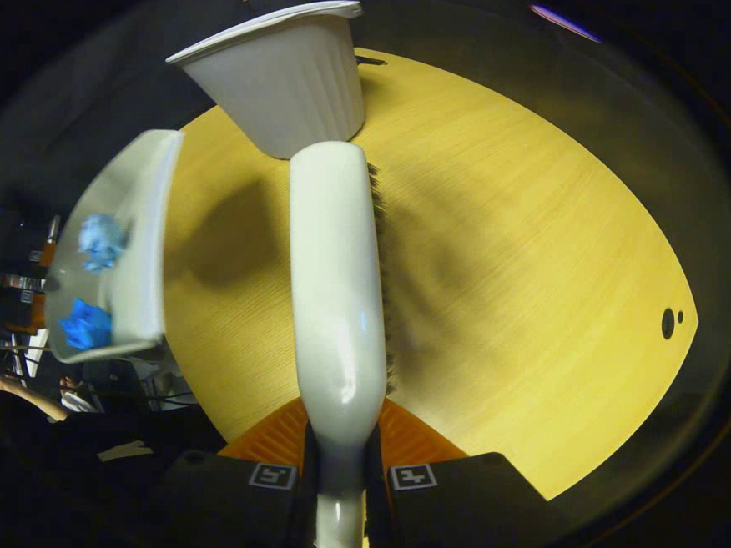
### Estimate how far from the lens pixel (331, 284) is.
about 4.1 in

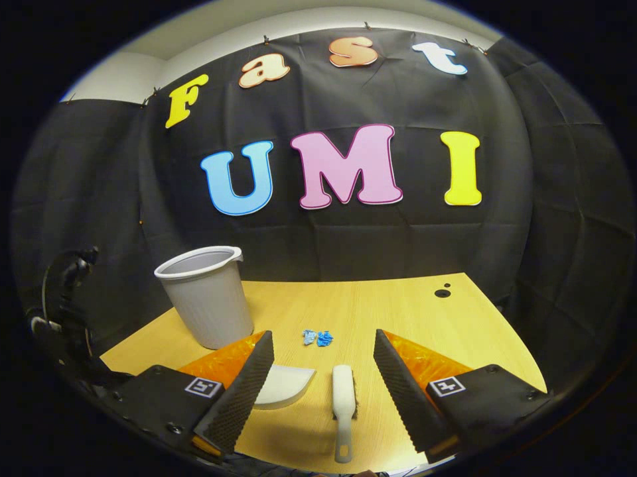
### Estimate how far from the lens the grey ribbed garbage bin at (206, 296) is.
about 15.1 in

